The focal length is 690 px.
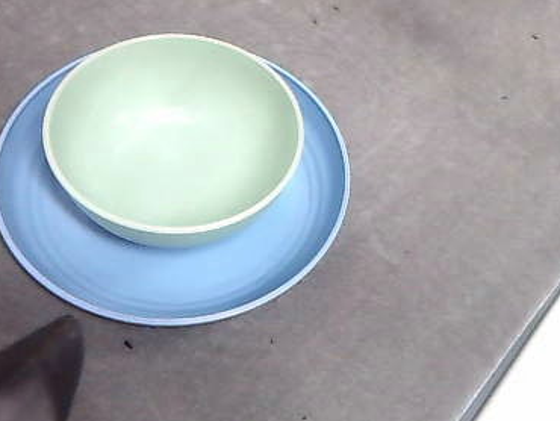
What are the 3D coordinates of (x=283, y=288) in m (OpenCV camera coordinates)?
(0.002, 0.042, 0.378)

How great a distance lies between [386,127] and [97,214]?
0.204m

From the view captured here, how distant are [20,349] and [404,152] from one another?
37.4cm

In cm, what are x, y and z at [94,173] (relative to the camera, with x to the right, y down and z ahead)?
(-11.0, -2.3, 42.0)

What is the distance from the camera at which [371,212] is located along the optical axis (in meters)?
0.434

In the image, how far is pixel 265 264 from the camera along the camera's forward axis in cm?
40.0

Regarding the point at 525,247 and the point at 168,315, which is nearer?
the point at 168,315

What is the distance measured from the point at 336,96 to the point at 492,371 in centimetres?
21.1

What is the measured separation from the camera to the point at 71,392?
0.411 feet

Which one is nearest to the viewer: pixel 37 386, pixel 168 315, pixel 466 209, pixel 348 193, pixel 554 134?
pixel 37 386

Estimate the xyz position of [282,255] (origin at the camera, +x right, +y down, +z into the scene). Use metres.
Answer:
(0.001, 0.026, 0.402)

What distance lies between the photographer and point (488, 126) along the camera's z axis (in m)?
0.480

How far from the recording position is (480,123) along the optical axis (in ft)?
1.577

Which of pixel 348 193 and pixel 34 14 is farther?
pixel 34 14

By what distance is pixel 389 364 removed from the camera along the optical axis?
1.252 ft

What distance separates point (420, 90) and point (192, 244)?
0.210 metres

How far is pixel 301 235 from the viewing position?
0.408 meters

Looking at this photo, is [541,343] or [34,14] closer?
[541,343]

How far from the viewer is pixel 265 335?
15.13 inches

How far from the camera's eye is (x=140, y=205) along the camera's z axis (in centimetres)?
41.6

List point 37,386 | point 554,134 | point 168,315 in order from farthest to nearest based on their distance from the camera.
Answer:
point 554,134
point 168,315
point 37,386

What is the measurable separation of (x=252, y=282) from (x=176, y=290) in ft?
0.136

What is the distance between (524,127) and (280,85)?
0.188 m
